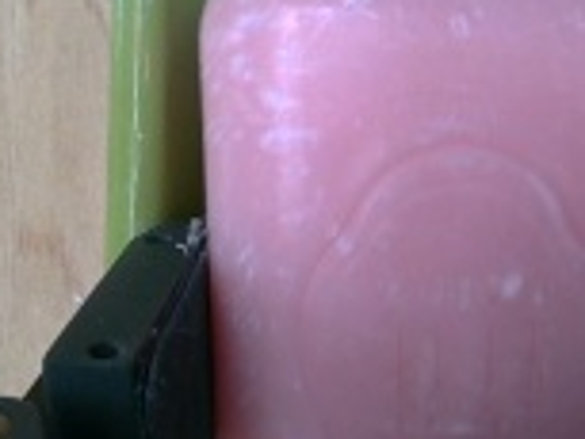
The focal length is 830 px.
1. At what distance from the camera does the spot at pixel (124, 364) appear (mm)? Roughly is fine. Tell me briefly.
It's 68 mm away.
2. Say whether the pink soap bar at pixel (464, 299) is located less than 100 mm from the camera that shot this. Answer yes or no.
Yes
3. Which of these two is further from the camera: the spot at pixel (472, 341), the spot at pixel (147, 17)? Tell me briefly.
The spot at pixel (147, 17) sits farther back.
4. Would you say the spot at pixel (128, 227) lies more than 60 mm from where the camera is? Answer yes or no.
Yes
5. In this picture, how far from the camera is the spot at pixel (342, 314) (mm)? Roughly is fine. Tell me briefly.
Approximately 77 mm.
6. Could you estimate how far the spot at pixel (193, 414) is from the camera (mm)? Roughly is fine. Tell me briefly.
It's about 80 mm away.
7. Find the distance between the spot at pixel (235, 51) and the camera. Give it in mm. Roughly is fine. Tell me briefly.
The spot at pixel (235, 51) sits about 75 mm away.
